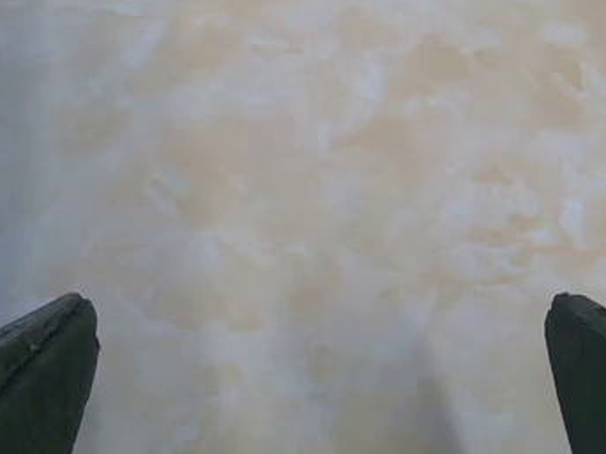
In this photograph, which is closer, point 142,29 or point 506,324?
point 506,324

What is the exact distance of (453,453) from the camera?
0.20 metres

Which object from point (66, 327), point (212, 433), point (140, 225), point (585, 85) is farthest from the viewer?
point (585, 85)

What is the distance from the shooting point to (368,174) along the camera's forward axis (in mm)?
247

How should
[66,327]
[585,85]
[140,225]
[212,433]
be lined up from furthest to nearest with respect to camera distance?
[585,85] → [140,225] → [212,433] → [66,327]

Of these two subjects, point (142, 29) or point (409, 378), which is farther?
point (142, 29)

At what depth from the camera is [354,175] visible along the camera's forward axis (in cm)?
24.7

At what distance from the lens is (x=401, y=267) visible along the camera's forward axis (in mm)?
230

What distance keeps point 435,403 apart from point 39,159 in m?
0.15

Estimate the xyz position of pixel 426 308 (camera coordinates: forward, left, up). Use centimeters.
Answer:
(22.3, -3.6, -2.4)

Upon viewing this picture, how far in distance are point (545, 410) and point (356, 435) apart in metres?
0.05

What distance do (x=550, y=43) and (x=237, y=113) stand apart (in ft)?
0.39

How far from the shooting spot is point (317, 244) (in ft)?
0.77

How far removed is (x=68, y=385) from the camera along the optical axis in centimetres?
13.6

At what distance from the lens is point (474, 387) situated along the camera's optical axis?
0.21m

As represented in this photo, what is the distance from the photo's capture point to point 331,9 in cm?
28.5

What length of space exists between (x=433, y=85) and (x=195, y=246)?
0.330 feet

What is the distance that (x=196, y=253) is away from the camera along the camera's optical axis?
0.23 meters

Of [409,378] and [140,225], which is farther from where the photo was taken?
[140,225]

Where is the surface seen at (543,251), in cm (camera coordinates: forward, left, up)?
(23.1, -7.4, -0.8)

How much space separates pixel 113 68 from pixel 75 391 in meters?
0.16

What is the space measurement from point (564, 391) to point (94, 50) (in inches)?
8.14

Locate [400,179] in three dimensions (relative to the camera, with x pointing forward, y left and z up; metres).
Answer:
(0.246, -0.032, 0.015)
